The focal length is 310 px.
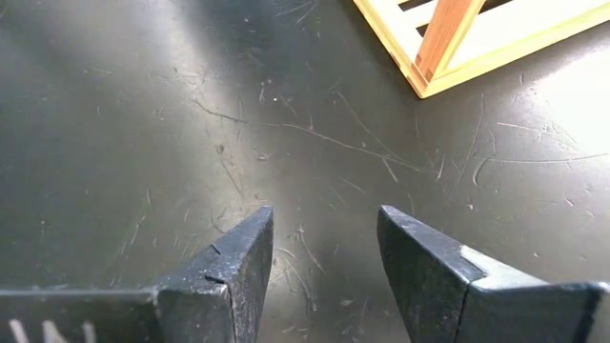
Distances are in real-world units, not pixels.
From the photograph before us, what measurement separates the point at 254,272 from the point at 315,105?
0.16 metres

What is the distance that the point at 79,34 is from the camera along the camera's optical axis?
260 millimetres

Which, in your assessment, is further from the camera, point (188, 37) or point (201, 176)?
point (188, 37)

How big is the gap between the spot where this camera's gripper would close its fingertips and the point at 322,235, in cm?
8.0

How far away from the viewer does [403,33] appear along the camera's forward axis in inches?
8.46

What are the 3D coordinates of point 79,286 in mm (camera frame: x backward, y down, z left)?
(-189, 70, 137)

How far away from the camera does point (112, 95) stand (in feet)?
0.77

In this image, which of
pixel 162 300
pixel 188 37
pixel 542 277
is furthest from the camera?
pixel 188 37

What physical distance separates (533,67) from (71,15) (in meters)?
0.37

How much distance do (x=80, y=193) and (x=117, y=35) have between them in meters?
0.14

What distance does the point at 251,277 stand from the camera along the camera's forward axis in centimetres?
7.5

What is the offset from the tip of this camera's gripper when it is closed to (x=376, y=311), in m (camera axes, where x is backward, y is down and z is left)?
(-0.061, 0.058, -0.030)

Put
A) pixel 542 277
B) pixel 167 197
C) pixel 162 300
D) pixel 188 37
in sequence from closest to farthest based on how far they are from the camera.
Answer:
pixel 162 300
pixel 542 277
pixel 167 197
pixel 188 37

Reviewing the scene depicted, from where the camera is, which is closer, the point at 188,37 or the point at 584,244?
the point at 584,244

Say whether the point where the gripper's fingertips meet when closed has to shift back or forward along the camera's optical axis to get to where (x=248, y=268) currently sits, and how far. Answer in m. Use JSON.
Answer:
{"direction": "back", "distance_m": 0.037}

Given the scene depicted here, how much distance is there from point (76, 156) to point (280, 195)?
15.1 cm

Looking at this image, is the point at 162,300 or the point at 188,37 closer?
the point at 162,300

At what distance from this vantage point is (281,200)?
0.644ft

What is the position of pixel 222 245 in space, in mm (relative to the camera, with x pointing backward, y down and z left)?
(-76, 18, 20)

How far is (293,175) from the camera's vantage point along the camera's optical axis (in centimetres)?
20.1

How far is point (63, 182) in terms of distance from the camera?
0.701 ft

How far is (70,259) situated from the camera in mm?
195

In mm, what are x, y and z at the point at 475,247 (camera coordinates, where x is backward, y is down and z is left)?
(-178, 43, -98)

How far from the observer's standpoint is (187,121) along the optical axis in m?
0.22

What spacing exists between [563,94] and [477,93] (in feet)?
0.18

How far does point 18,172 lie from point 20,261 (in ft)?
0.21

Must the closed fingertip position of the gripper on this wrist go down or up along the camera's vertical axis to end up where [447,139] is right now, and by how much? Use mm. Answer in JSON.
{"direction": "up", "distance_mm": 39}
